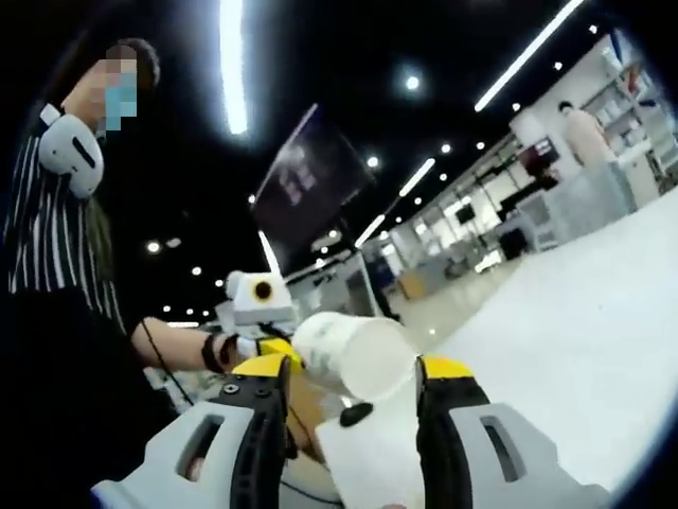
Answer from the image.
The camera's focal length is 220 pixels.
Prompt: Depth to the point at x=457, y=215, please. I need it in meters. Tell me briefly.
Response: Somewhere near 4.54 metres.

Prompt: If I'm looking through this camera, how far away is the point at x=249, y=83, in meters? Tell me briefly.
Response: Estimated at 1.45 metres.

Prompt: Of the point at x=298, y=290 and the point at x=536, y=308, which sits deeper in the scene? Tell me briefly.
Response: The point at x=298, y=290, it's more distant.

